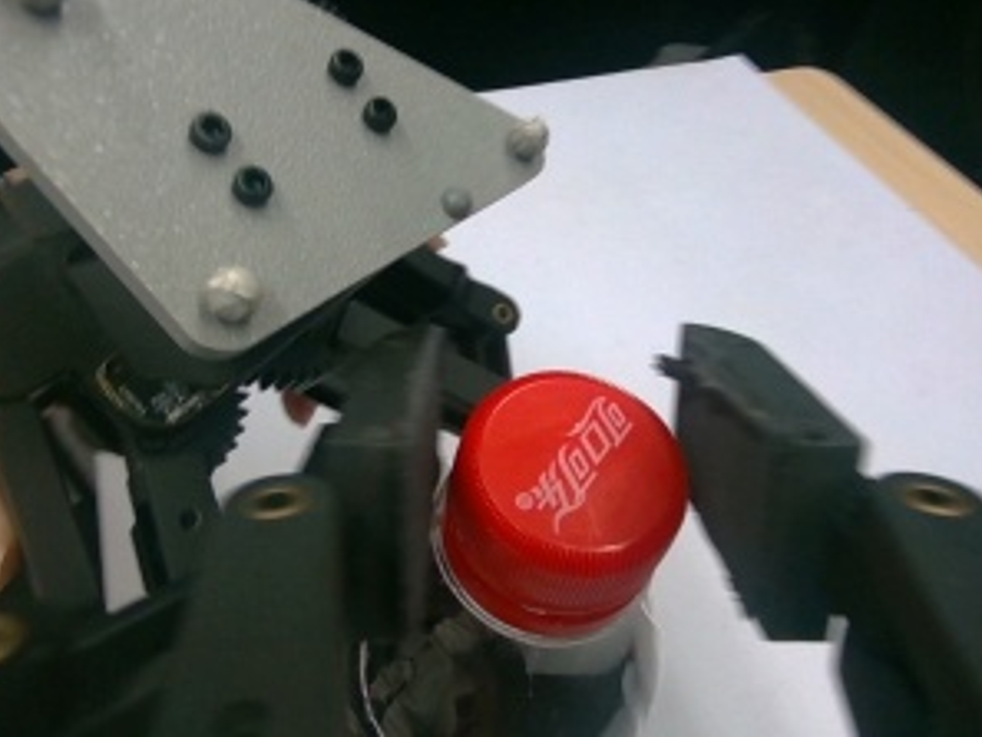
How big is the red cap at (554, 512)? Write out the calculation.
Physical size ~ 3.4 cm
Edges: (496, 630), (617, 388)
Apparent size = sqrt((617 - 496)**2 + (630 - 388)**2) = 271 px
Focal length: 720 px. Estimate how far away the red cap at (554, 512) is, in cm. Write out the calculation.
Depth = focal length * physical size / apparent size = 720 * 3.4 / 271 = 9.0 cm
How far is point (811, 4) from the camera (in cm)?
138.1
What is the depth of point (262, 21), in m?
0.088
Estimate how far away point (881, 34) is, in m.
1.376
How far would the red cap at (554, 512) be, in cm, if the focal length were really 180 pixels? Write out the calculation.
Depth = focal length * physical size / apparent size = 180 * 3.4 / 271 = 2.3 cm
